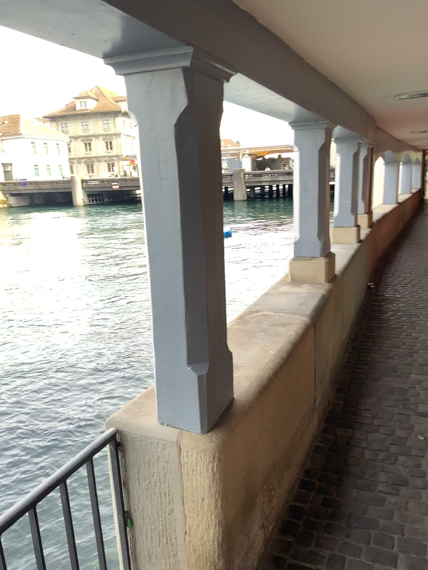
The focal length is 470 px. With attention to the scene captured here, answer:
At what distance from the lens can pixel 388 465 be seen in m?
2.48

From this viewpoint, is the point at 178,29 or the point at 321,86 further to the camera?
the point at 321,86

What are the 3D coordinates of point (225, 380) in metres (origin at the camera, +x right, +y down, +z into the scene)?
(0.04, 0.37, 1.71)

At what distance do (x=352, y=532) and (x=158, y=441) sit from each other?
108 centimetres

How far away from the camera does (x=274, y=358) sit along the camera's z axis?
2133 millimetres

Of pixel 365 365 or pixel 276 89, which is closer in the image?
pixel 276 89

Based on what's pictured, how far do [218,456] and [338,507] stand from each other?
0.98 meters

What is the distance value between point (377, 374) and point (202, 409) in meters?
2.39

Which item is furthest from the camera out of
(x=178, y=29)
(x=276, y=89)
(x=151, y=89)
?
(x=276, y=89)

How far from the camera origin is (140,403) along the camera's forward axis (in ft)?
5.64

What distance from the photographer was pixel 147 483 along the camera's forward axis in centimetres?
164

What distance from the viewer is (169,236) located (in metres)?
1.42

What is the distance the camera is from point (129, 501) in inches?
66.2

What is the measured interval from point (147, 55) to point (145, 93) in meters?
0.15

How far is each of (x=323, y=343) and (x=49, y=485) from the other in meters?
2.28

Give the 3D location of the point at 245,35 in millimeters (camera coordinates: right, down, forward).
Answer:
(112, -845, 1646)

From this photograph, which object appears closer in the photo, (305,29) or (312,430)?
(305,29)

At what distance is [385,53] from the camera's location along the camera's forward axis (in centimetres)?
234

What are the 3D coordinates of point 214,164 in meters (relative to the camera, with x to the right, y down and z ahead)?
(0.00, -0.35, 1.45)

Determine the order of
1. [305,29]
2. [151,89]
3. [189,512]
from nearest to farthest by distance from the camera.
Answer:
[151,89] → [189,512] → [305,29]

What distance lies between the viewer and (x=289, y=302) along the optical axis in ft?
9.75

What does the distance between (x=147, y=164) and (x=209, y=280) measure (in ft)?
1.31

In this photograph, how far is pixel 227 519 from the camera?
1.65 m
